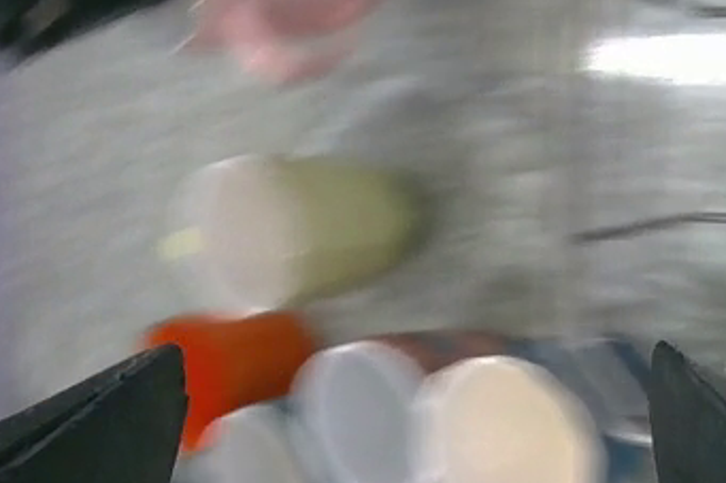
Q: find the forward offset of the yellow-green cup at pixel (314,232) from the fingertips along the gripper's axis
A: 19.8 cm
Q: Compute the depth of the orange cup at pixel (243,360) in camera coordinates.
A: 51.1 cm
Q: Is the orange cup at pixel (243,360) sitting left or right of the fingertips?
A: left
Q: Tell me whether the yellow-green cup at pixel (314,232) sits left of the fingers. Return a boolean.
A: true
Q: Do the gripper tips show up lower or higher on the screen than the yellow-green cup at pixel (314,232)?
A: lower
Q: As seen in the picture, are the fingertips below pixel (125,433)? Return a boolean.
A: false
